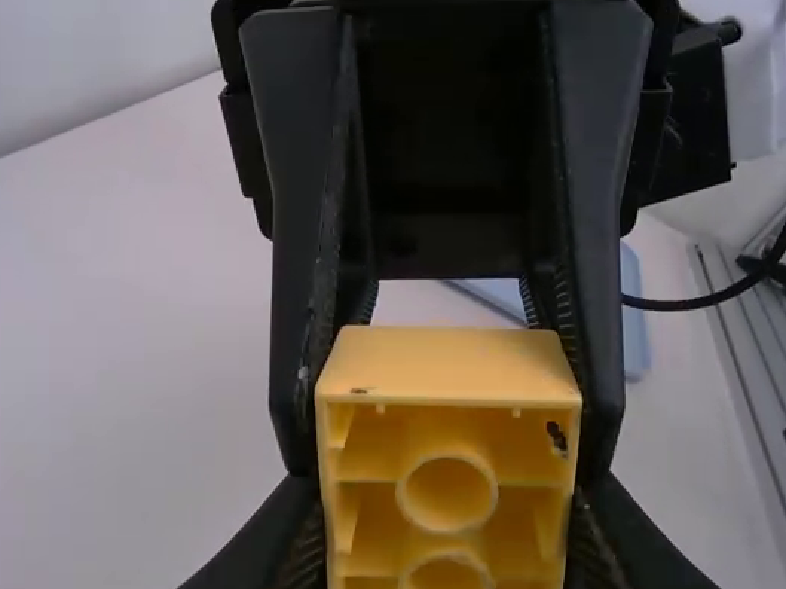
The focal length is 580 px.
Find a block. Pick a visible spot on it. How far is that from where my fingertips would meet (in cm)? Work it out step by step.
Where the fingertips would meet: pixel (445, 467), depth ≈ 9.5 cm
Block: pixel (447, 426), depth ≈ 6.9 cm
Forward = object depth - fingertip depth = 6.9 - 9.5 = -2.6 cm
Right of the fingertips ≈ 0.0 cm
Down from the fingertips ≈ -1.4 cm
Straight-line distance = √(forward² + right² + down²) = √((-2.6)² + 0.0² + (-1.4)²) = 3.0 cm
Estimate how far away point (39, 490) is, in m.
0.267
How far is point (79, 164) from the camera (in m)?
0.446
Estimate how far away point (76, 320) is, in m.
0.343
